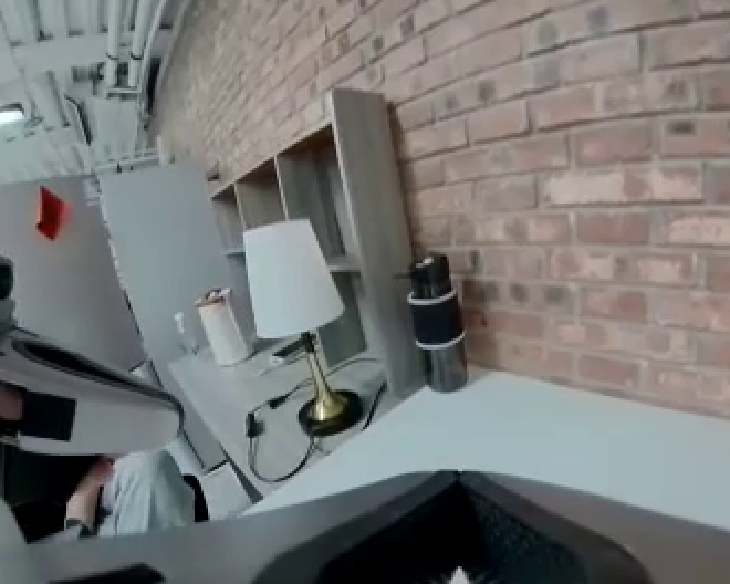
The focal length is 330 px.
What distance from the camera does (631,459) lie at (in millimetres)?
306

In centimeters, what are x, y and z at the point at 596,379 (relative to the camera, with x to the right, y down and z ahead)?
(36.7, 14.3, 44.2)

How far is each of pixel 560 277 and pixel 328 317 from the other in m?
0.377

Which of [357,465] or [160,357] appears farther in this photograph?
[160,357]

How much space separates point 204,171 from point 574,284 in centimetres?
158.3

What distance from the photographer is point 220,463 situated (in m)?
1.729

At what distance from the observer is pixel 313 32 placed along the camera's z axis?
2.483 feet

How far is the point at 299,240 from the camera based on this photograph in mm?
546

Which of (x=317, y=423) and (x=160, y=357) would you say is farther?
(x=160, y=357)

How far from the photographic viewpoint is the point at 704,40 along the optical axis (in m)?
0.203

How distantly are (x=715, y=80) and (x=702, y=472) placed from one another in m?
0.481

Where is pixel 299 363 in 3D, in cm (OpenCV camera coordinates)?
(-18.4, 19.6, 93.7)

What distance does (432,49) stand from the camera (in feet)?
1.689

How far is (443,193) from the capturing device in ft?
1.947

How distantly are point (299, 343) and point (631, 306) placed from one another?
2.941 feet

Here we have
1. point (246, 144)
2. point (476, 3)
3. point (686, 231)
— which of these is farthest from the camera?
point (246, 144)

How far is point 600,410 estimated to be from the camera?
16.10 inches

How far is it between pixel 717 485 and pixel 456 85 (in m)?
0.697

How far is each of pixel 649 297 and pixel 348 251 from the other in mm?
675

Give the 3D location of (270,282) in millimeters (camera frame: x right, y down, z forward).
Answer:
(-148, -16, 541)

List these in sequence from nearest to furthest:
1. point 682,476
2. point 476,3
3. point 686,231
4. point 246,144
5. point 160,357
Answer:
point 682,476 < point 686,231 < point 476,3 < point 246,144 < point 160,357

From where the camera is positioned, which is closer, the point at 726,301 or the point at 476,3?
the point at 726,301

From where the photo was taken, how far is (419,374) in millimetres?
721
